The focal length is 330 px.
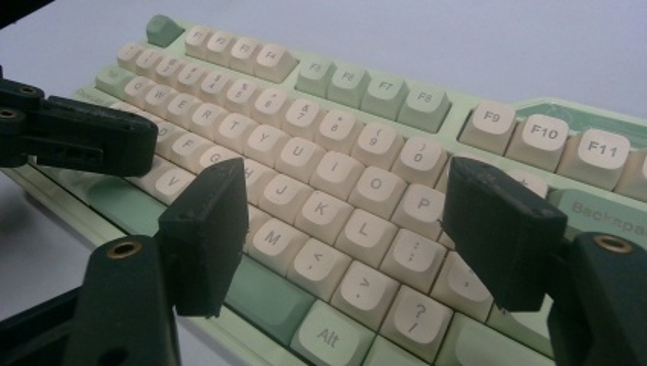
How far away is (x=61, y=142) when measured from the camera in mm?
125

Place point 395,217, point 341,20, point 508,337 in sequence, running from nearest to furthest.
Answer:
point 508,337 → point 395,217 → point 341,20

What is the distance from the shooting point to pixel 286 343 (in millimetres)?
108

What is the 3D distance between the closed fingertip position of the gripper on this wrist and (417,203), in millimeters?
28

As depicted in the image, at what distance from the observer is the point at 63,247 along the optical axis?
166mm

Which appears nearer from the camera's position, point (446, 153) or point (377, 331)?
point (377, 331)

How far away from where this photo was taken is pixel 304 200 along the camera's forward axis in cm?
13.2

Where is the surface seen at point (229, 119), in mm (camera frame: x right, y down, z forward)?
(-45, -31, 161)

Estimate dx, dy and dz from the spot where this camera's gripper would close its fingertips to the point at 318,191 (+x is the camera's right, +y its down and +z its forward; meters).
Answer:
(-0.011, -0.003, 0.021)

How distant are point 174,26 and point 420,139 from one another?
18.0 cm

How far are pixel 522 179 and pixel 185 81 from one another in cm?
16.8

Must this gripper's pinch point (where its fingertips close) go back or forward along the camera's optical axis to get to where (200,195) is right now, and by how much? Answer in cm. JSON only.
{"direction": "back", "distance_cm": 3.5}

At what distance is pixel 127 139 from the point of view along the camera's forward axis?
0.134 metres

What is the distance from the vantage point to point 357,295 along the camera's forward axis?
0.352 feet

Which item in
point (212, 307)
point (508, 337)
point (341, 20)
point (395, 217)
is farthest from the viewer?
point (341, 20)

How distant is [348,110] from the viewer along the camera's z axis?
15.8 centimetres

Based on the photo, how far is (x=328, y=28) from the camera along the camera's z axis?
0.255 m

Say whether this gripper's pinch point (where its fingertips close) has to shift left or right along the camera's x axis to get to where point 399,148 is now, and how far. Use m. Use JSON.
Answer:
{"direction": "right", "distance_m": 0.022}

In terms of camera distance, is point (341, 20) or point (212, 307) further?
point (341, 20)

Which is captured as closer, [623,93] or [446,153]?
[446,153]

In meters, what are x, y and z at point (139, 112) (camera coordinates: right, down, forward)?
(-0.098, -0.038, 0.177)

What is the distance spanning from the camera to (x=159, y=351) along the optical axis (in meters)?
0.046

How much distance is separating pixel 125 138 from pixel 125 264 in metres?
0.089

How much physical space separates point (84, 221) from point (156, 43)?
12.7cm

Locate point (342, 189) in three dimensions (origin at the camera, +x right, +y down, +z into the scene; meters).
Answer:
(0.008, 0.003, 0.133)

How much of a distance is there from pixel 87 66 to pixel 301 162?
24.2cm

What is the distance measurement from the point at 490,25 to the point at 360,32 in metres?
0.090
